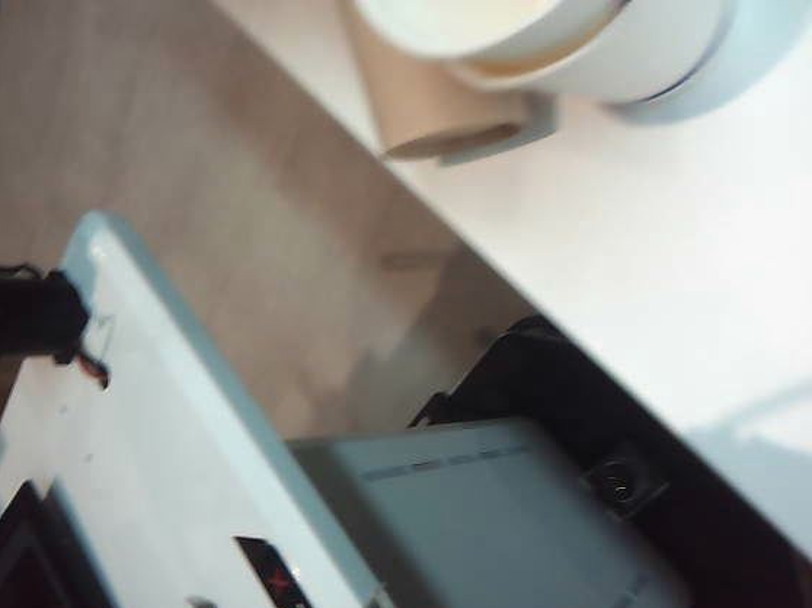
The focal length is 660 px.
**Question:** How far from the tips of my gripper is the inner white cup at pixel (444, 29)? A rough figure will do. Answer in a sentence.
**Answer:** From the fingertips, the distance to the inner white cup at pixel (444, 29) comes to 13 centimetres.

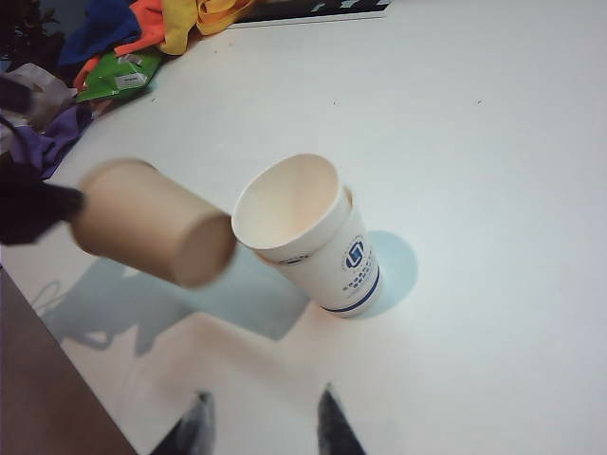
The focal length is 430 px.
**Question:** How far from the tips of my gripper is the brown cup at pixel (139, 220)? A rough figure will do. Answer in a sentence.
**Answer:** From the fingertips, the distance to the brown cup at pixel (139, 220) comes to 19 centimetres.

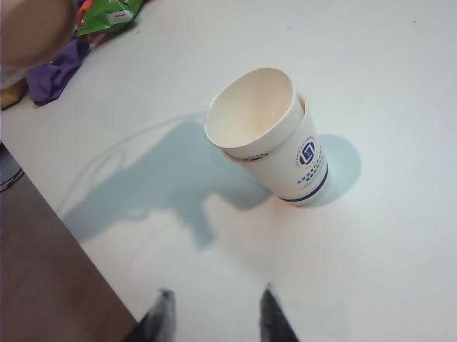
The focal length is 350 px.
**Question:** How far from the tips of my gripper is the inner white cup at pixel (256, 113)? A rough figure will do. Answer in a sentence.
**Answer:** From the fingertips, the distance to the inner white cup at pixel (256, 113) comes to 20 centimetres.

